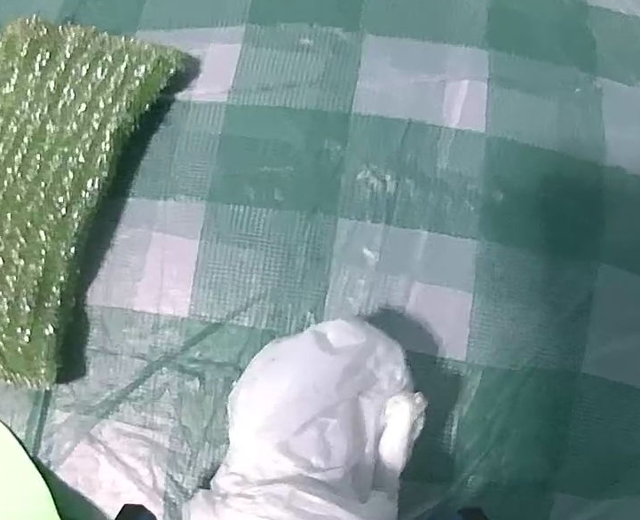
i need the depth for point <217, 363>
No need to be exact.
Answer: 13 centimeters
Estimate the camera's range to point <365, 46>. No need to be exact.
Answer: 15 centimeters
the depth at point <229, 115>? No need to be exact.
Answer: 15 centimeters
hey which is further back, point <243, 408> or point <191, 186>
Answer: point <191, 186>
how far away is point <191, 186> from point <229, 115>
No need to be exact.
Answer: 2 centimeters
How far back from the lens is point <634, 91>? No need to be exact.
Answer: 14 centimeters
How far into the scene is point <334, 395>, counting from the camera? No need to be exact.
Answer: 10 centimeters
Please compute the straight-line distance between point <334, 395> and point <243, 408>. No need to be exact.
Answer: 2 centimeters
